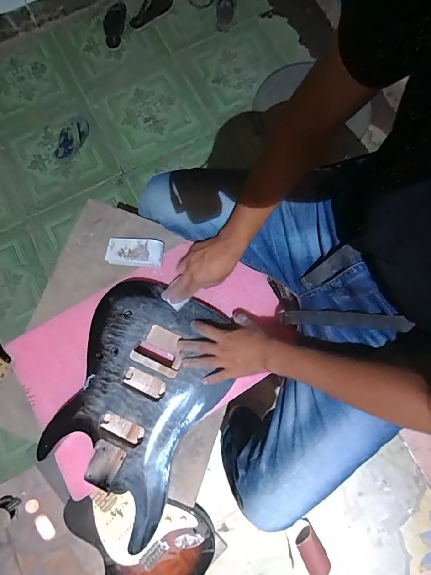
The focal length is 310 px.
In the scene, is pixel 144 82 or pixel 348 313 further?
pixel 144 82

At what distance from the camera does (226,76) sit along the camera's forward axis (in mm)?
1241

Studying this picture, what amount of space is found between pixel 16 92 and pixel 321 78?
1.20m

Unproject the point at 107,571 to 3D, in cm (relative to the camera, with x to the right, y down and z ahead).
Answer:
(-30.9, 81.2, 89.2)

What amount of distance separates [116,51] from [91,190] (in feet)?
2.05

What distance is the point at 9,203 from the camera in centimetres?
115.2

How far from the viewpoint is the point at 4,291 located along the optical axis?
108.8 cm

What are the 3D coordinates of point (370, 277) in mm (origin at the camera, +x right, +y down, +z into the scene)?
(218, -14, 438)

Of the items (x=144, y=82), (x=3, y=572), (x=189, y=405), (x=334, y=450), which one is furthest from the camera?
(x=144, y=82)

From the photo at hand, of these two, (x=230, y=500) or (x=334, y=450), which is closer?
(x=334, y=450)

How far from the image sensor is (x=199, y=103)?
121.8 centimetres

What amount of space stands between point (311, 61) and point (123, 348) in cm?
131.7

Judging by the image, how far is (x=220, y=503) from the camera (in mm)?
954

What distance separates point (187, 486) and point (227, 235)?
0.48 meters

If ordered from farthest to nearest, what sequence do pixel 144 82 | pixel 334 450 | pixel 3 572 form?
1. pixel 144 82
2. pixel 3 572
3. pixel 334 450

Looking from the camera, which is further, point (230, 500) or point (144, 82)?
point (144, 82)

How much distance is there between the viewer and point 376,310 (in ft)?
1.47

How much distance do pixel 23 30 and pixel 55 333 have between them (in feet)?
4.45

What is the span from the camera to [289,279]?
1.816 feet

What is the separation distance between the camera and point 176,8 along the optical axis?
1.26 metres

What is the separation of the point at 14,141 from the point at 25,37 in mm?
464

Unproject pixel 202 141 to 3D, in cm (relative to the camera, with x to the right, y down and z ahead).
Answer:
(-4.8, -55.4, 118.3)

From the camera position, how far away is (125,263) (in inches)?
25.89
